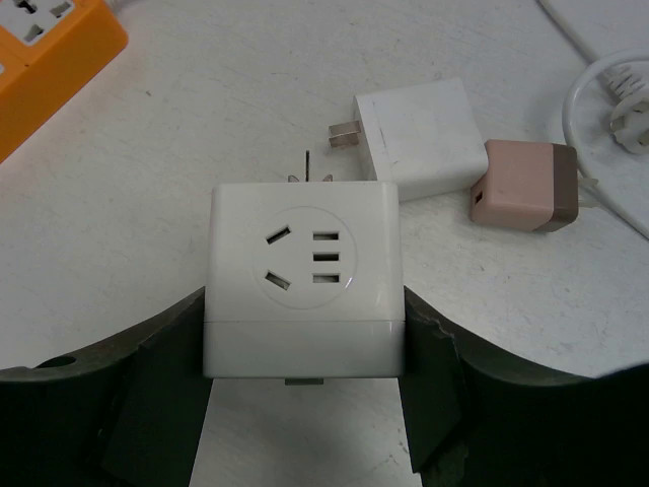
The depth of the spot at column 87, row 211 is 8.5 inches.
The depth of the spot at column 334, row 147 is 8.9 inches.
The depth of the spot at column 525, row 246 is 8.3 inches.
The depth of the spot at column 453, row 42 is 9.5 inches.
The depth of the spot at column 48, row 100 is 8.7 inches.
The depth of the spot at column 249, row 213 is 4.7 inches.
